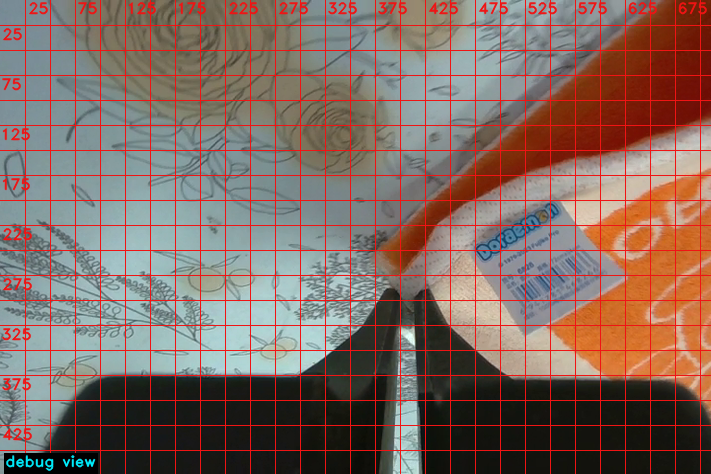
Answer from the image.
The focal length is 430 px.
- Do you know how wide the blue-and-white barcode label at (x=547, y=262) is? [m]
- 0.035 m
